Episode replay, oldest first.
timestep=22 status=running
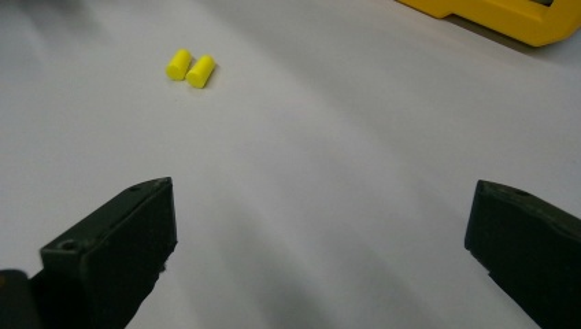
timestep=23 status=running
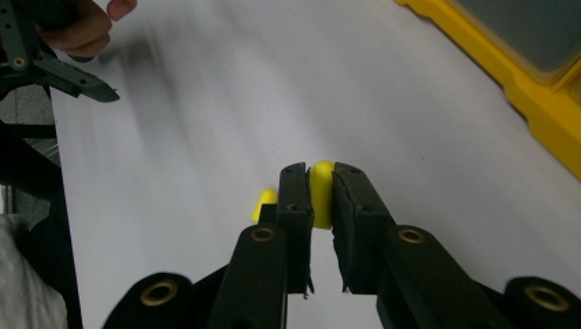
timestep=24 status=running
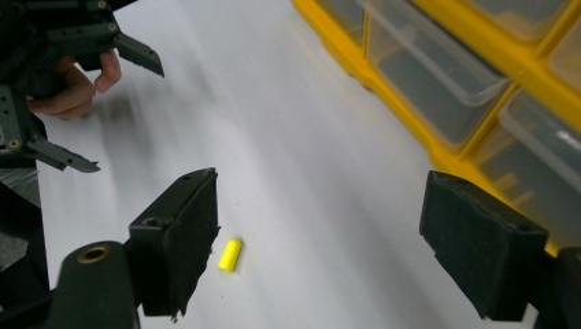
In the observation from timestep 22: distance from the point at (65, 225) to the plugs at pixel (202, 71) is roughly 11.8 centimetres
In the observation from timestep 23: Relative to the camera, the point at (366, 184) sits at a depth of 8.4 centimetres.
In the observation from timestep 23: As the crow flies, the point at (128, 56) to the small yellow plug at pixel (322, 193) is 30.2 centimetres.
